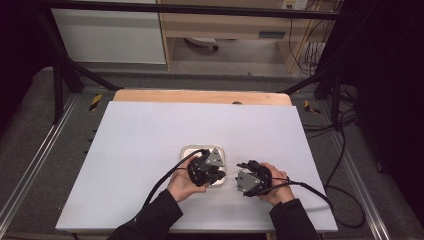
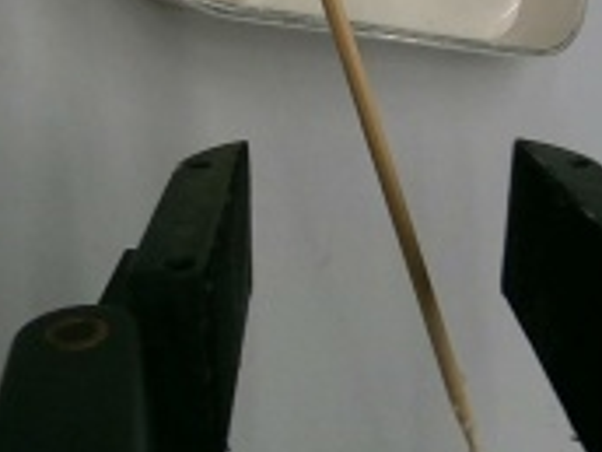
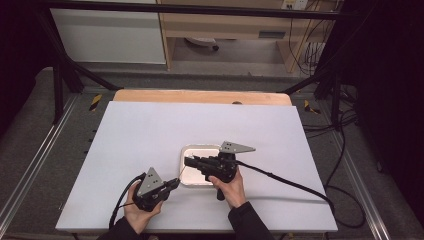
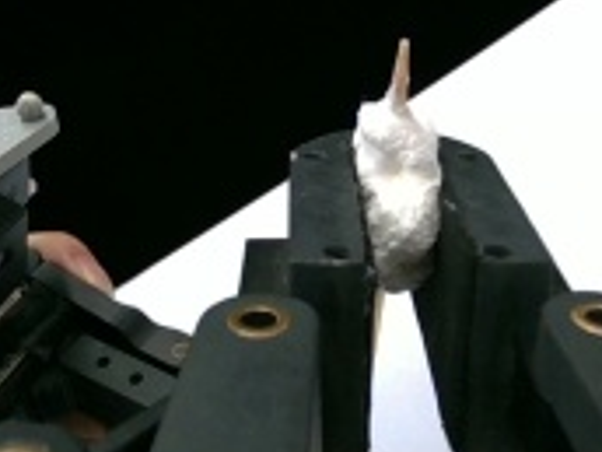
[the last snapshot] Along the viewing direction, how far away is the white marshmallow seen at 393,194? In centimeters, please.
9.7 centimeters
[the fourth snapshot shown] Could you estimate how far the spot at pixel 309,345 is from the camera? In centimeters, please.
6.7 centimeters
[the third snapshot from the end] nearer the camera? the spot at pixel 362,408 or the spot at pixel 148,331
the spot at pixel 148,331
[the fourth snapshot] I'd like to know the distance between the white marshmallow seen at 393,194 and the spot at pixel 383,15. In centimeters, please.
112.2 centimeters
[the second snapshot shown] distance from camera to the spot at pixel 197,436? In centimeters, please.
7.2 centimeters
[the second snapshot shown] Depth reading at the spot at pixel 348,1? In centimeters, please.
17.0 centimeters
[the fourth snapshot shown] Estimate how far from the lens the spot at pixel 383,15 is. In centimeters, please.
116.4 centimeters
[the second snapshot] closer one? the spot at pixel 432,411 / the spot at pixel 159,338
the spot at pixel 159,338
